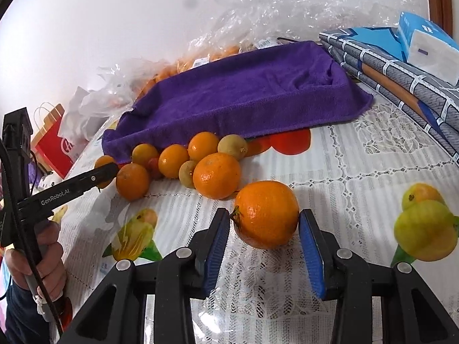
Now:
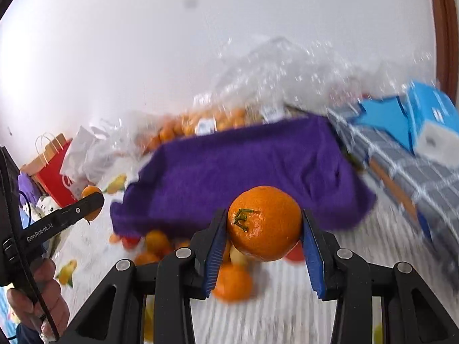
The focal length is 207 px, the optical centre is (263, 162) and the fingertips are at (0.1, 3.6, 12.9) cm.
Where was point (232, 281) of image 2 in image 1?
[219, 177]
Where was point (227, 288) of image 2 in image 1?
[213, 185]
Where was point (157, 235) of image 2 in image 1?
[147, 147]
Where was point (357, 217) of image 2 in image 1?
[355, 112]
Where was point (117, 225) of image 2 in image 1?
[108, 152]
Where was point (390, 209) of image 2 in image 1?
[389, 106]
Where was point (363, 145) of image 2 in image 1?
[355, 53]
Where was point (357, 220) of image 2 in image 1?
[354, 114]
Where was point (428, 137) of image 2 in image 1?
[419, 45]
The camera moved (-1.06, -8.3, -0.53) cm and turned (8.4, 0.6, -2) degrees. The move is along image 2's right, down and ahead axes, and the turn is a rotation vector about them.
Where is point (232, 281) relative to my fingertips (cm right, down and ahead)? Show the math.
Match in image 1: (219, 177)
Lens distortion: too large to triangulate
Estimated depth ≈ 16.3 cm
Right of the camera ≈ -2.8 cm
Down from the camera ≈ 10.7 cm
Offset = (right, down, depth) − fingertips = (-2.8, 10.7, 16.3) − (0.1, 3.6, 12.9) = (-2.9, 7.1, 3.4) cm
Between the fingers? no
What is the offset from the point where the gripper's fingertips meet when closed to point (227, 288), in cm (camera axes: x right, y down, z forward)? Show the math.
Match in image 1: (213, 185)
Lens distortion: too large to triangulate
Estimated depth ≈ 15.9 cm
Right of the camera ≈ -3.2 cm
Down from the camera ≈ 11.4 cm
Offset = (right, down, depth) − fingertips = (-3.2, 11.4, 15.9) − (0.1, 3.6, 12.9) = (-3.3, 7.8, 3.0) cm
Between the fingers? no
